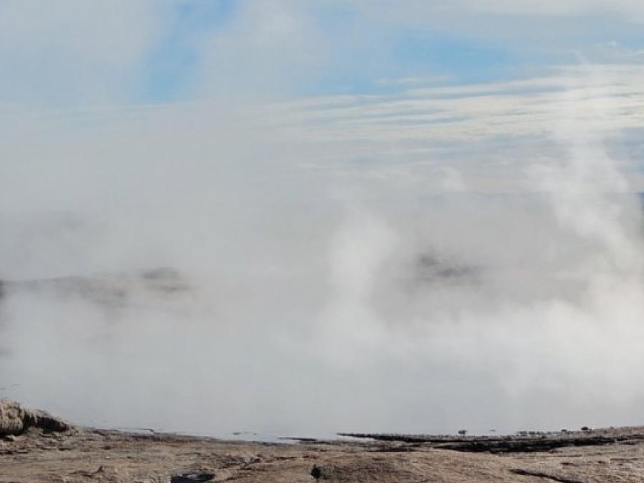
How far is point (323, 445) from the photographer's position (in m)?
10.8

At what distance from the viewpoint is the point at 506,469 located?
317 inches

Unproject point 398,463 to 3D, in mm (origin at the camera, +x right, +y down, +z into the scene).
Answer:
(475, 1358, 8045)

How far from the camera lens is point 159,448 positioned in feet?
34.8

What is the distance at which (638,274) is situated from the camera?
25857 mm

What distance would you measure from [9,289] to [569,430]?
1435 centimetres

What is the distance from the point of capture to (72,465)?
9309 millimetres

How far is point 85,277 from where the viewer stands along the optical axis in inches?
979

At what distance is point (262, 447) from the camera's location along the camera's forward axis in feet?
34.8

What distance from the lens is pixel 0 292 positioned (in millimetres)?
23387

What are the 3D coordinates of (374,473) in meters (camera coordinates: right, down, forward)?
(0.32, 1.38, 7.82)

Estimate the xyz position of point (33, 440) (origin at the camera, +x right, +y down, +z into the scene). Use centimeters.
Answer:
(-231, 162, 1100)

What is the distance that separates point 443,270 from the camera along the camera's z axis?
2664 cm
